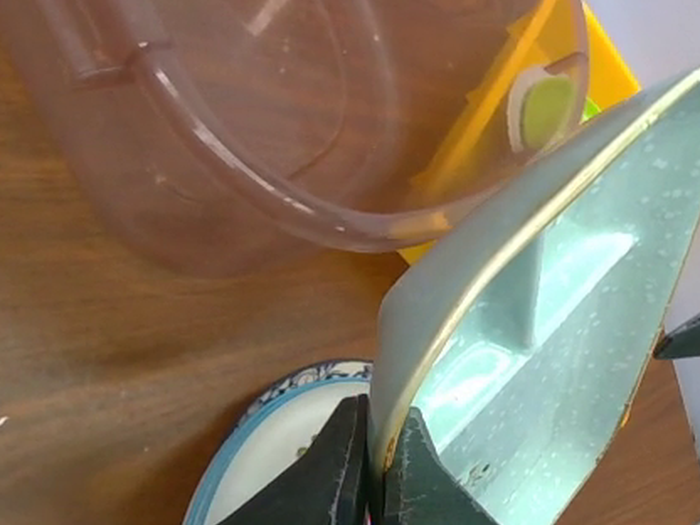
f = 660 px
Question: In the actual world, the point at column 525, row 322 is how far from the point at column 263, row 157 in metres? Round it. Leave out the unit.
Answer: 0.29

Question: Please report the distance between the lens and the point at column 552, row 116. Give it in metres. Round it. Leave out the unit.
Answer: 0.38

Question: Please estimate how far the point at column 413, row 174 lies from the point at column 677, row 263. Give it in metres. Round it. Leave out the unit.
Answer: 0.31

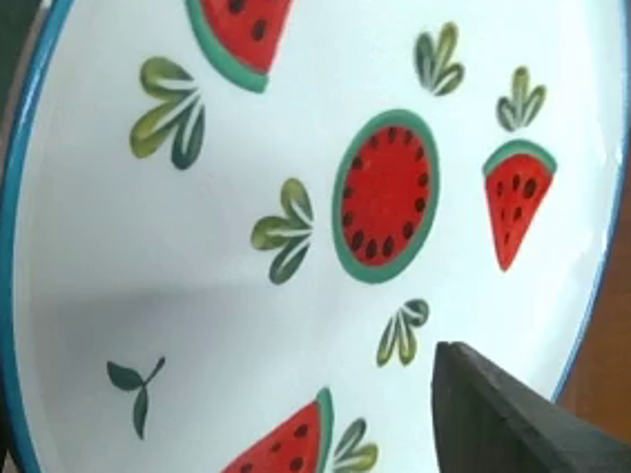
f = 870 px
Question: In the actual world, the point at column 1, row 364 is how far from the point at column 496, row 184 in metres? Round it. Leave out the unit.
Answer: 0.14

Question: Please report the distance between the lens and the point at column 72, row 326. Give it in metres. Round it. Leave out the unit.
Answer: 0.13

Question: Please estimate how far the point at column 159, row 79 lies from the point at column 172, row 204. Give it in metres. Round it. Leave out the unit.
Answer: 0.02

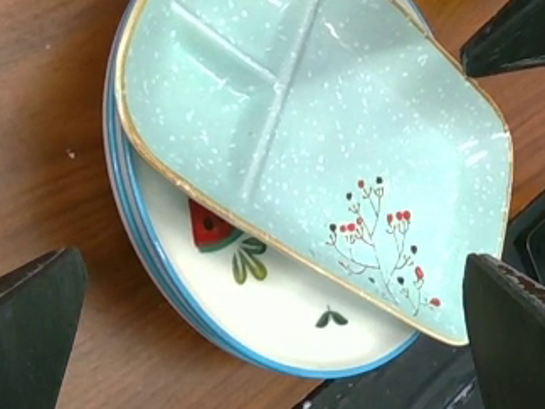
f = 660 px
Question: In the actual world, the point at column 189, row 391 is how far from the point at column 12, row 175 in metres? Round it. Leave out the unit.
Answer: 0.12

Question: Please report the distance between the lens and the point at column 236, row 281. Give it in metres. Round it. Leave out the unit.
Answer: 0.26

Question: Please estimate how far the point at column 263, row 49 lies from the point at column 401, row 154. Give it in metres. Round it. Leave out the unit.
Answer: 0.09

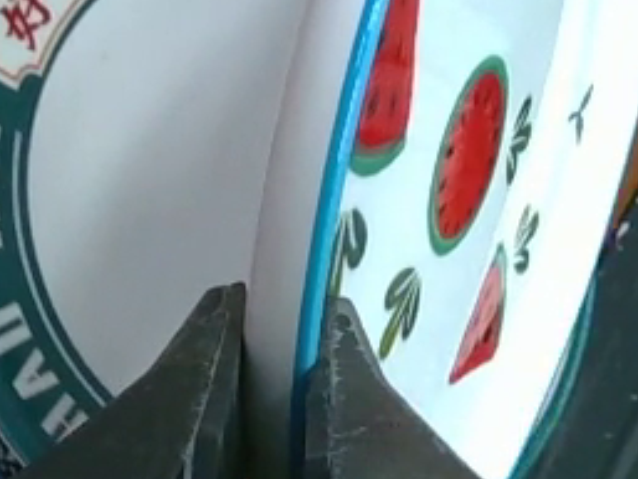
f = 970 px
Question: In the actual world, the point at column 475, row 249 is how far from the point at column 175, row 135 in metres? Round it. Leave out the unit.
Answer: 0.08

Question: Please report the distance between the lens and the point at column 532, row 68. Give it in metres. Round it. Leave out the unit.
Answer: 0.22

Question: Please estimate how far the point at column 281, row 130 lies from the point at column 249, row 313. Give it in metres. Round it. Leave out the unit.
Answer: 0.02

